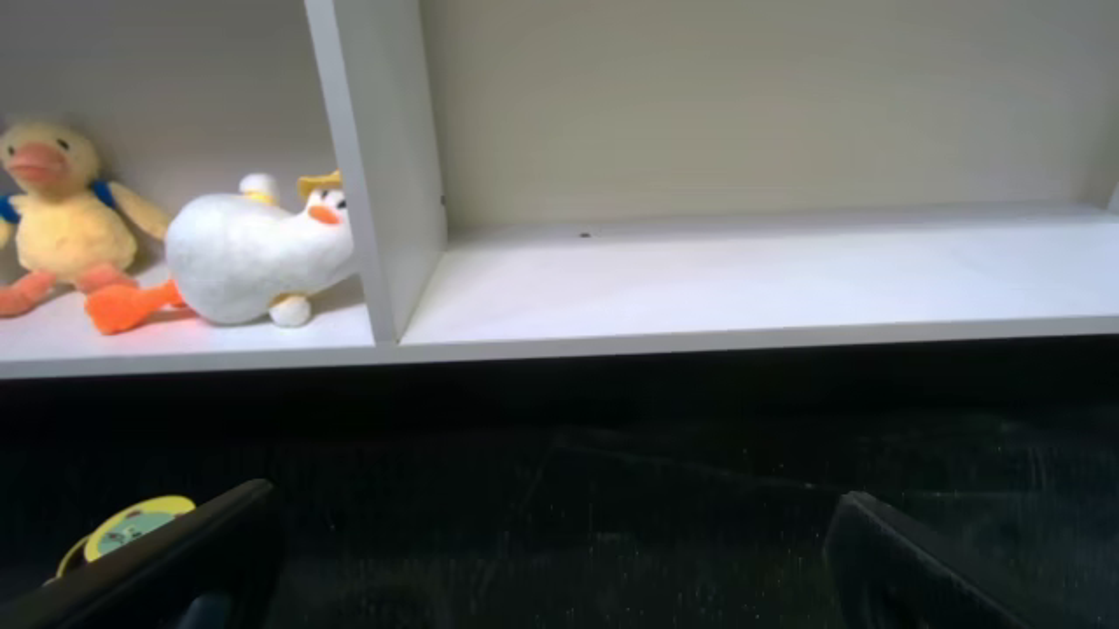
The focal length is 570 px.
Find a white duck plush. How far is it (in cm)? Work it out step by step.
Pixel: (257, 255)
Edges: (216, 194), (221, 323)
Apparent span = sqrt((221 - 216)^2 + (323 - 194)^2) = 129 px
Physical span: about 7.5 cm
Depth = focal length * physical span / apparent span = 570 * 7.5 / 129 = 33.1 cm
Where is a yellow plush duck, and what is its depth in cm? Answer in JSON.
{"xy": [76, 241], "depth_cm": 38.2}
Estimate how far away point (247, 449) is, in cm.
38.1
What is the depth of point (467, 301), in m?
0.35
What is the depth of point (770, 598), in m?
0.27
